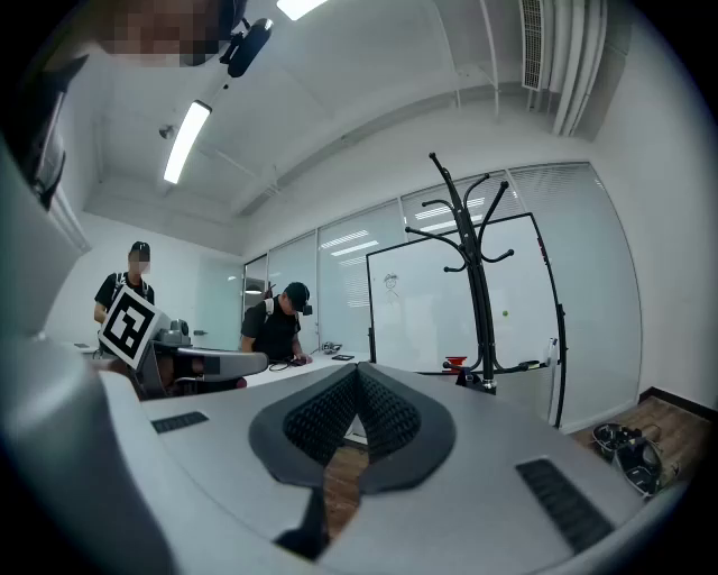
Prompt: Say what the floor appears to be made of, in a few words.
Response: Wood or wood-look planks

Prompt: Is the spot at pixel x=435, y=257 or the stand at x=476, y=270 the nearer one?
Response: Closer: the stand at x=476, y=270

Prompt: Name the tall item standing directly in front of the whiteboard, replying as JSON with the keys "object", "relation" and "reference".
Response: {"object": "coat rack", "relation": "in front of", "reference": "whiteboard"}

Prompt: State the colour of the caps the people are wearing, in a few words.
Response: Black

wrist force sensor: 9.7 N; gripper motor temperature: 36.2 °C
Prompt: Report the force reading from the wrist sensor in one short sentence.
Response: The wrist force sensor reads 9.7 N.

